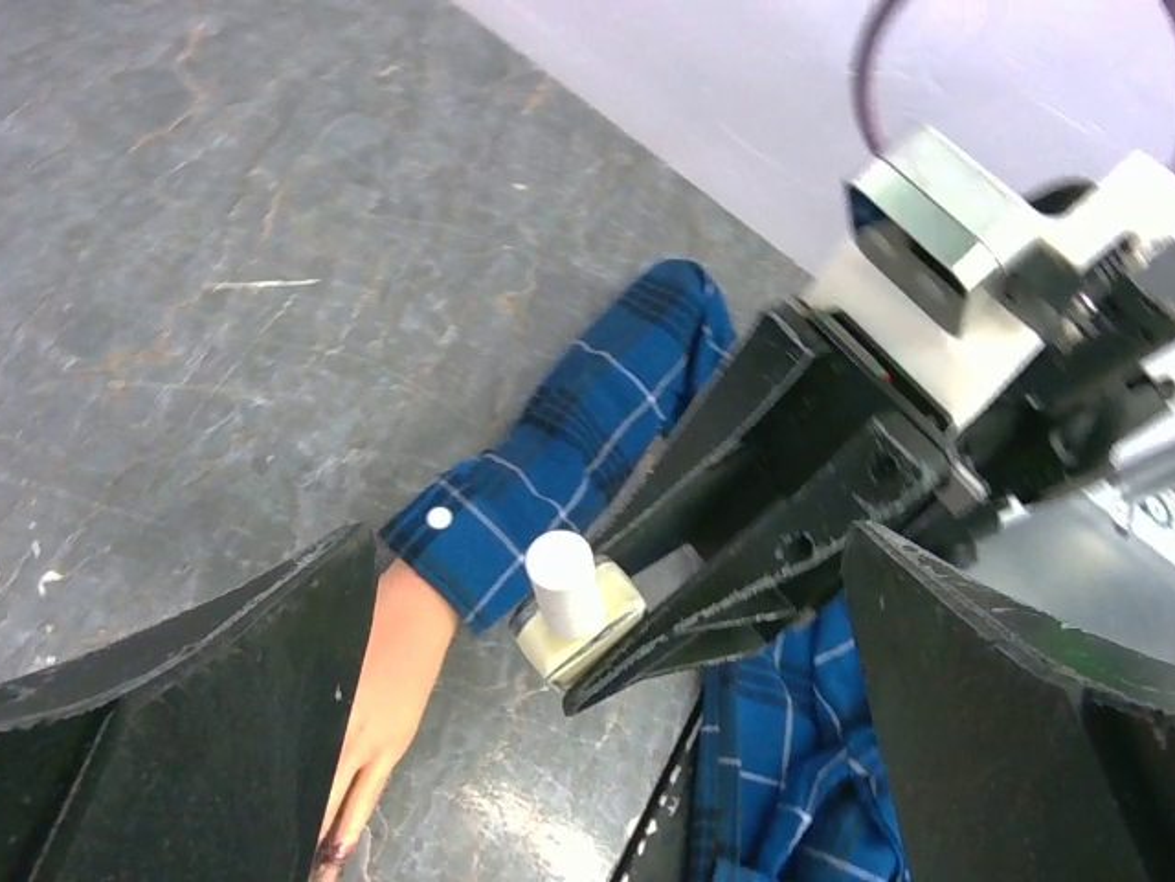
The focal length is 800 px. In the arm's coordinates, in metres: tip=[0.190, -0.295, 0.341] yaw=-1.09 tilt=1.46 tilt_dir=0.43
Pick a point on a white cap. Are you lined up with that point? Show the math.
White cap: pixel (559, 561)
Going straight down, the gripper lands at: (388, 798)
Gap right in the picture ≈ 0.003 m
Gap up in the picture ≈ 0.014 m
Picture right, in the arm's axes = (cos(yaw), sin(yaw)) = (cos(-1.09), sin(-1.09)) = (0.462, -0.887)
Picture up, in the arm's axes = (-sin(yaw), cos(yaw)) = (0.887, 0.462)
Move = gap right × picture right + gap up × picture up = 0.003 × (0.462, -0.887) + 0.014 × (0.887, 0.462) = (0.014, 0.004) m
New position = tip + move = (0.190, -0.295) + (0.014, 0.004) = (0.204, -0.291) m
Distance to move = √(0.014² + 0.004²) = 0.015 m
Lined up (within 0.02 m)? 0.015 < 0.02, so yes
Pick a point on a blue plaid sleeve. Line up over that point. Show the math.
Blue plaid sleeve: pixel (542, 482)
Going straight down, the gripper lands at: (388, 798)
Gap right in the picture ≈ 0.061 m
Gap up in the picture ≈ 0.173 m
Picture right, in the arm's axes = (cos(yaw), sin(yaw)) = (cos(-1.09), sin(-1.09)) = (0.462, -0.887)
Picture up, in the arm's axes = (-sin(yaw), cos(yaw)) = (0.887, 0.462)
Move = gap right × picture right + gap up × picture up = 0.061 × (0.462, -0.887) + 0.173 × (0.887, 0.462) = (0.182, 0.026) m
New position = tip + move = (0.190, -0.295) + (0.182, 0.026) = (0.372, -0.269) m
Distance to move = √(0.182² + 0.026²) = 0.184 m
Lined up already (within 0.02 m)? 0.184 ≥ 0.02, so no
